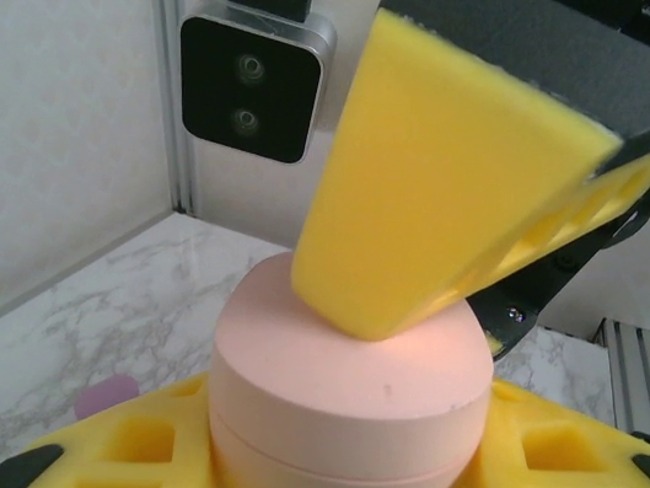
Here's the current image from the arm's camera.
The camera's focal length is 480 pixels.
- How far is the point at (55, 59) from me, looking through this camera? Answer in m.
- Approximately 0.60 meters.
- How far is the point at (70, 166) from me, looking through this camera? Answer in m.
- Approximately 0.67 meters.
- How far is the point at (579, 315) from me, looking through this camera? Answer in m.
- Approximately 0.70 meters.
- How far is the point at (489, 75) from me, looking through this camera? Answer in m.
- Approximately 0.05 meters.
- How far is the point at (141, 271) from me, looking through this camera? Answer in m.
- Approximately 0.70 meters.
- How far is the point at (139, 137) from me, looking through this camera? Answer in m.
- Approximately 0.78 meters.
